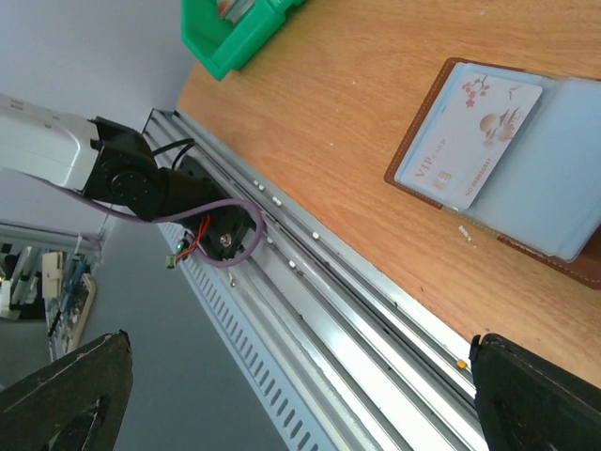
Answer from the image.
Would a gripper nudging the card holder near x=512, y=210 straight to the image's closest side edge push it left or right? right
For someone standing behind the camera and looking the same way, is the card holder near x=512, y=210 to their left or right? right
